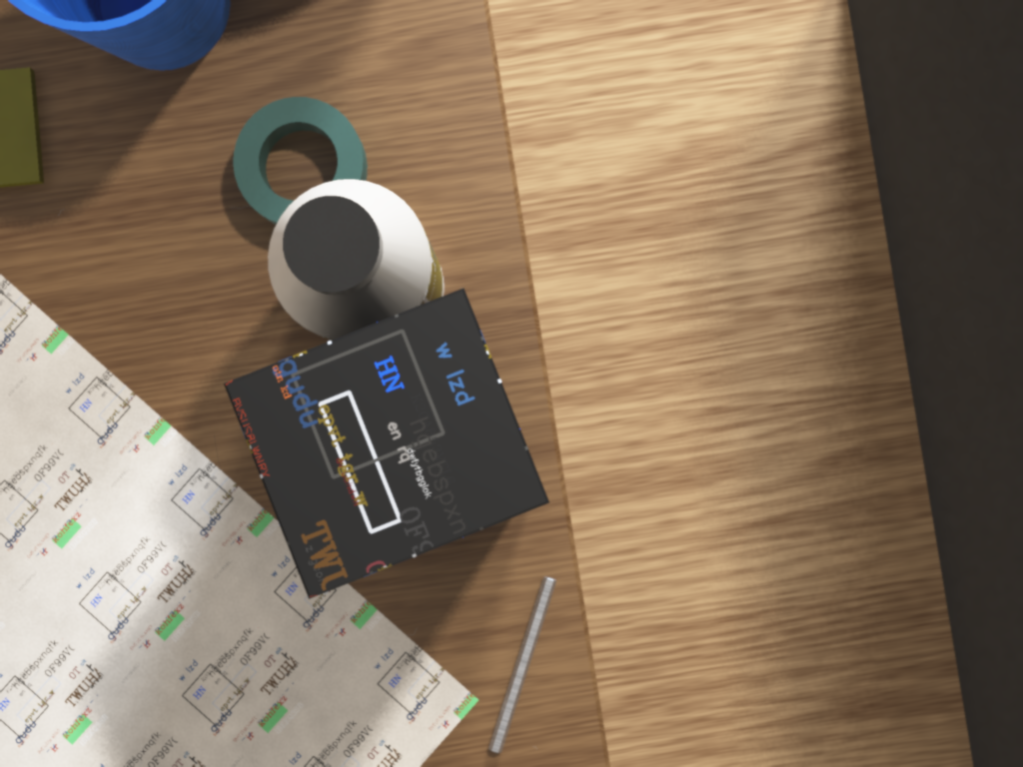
- Distance from the bottle at (x=351, y=258) to the box at (x=386, y=442), in mm?
- 65 millimeters.
- Depth-wise, the box at (x=386, y=442) or the point at (x=95, y=686): which comes first?
- The box at (x=386, y=442).
- How far is the bottle at (x=351, y=258) from where the picture was taken, in mm?
- 475 millimeters.
- checking depth order, the point at (x=665, y=117) or the point at (x=218, y=584) nearer the camera?
- The point at (x=218, y=584).
- How much farther off is the point at (x=633, y=331) than the point at (x=118, y=54), in mm?
- 833 millimeters.
- how far away is the point at (x=876, y=620) from the camera in this shot
I need it in mm.
- 1424 millimeters.
- quick q: the point at (x=773, y=234) under 3000 millimeters from the cam? Answer yes or no.
- Yes.
